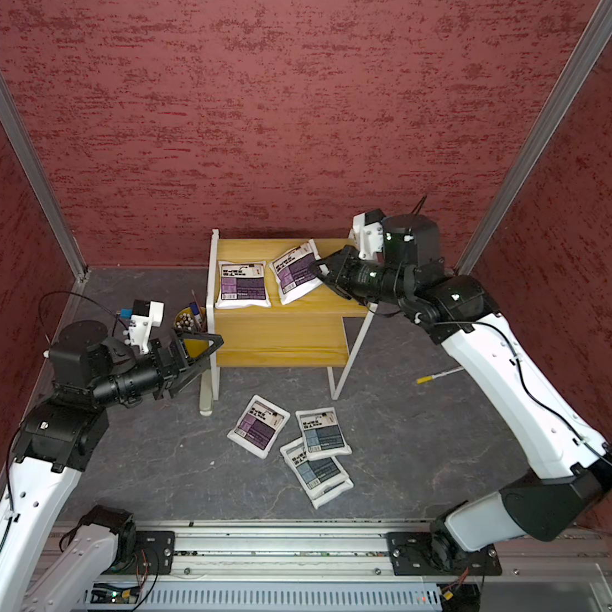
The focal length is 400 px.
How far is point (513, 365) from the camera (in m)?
0.449
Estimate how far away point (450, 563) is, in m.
0.665
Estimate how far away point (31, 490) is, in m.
0.433
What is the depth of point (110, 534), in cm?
63.2
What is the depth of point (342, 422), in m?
0.924
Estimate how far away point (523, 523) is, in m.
0.470
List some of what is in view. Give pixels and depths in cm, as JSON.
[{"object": "beige eraser case", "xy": [206, 387], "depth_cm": 93.2}, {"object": "aluminium rail frame", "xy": [400, 579], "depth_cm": 73.2}]
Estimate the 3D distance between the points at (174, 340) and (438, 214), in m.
0.899
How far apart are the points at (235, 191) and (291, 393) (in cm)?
54.3
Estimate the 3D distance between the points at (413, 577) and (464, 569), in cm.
9.5
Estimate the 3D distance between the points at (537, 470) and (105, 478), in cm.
77.4
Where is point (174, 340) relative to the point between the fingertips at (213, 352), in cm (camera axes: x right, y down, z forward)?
-4.4, -2.6, -8.7
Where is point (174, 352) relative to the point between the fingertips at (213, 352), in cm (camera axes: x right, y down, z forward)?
-4.2, -1.0, -9.4
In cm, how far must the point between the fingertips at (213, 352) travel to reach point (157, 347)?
10.4
